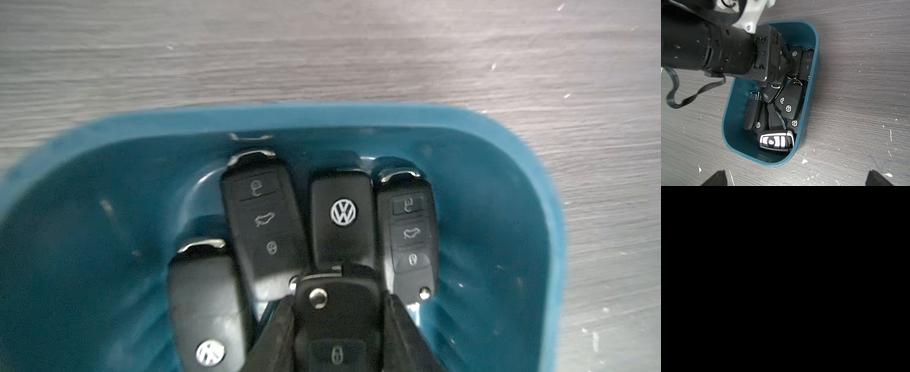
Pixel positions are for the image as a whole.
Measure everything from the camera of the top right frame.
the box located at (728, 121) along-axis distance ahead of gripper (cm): 17
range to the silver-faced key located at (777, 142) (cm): 27
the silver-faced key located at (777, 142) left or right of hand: left
